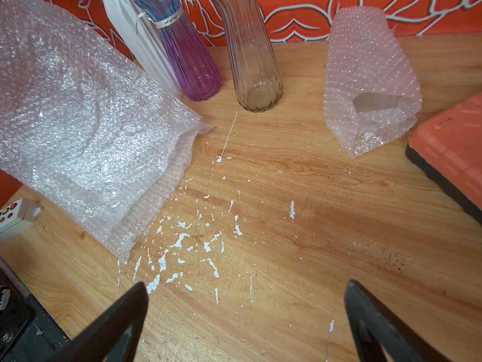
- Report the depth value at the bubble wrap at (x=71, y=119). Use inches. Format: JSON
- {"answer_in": 12.9}
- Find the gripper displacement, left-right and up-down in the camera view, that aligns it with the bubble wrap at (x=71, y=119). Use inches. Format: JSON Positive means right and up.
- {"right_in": -11.4, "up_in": 0.7}
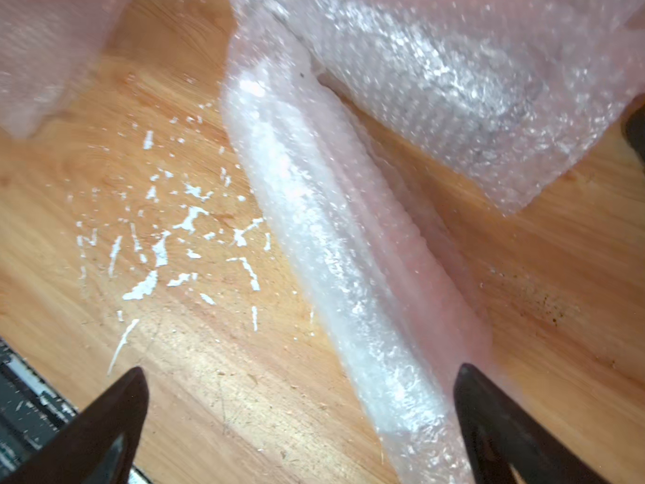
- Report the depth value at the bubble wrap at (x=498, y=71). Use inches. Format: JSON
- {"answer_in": 7.2}
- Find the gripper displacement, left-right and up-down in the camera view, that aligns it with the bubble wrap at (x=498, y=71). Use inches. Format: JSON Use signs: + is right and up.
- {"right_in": 4.4, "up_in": 2.7}
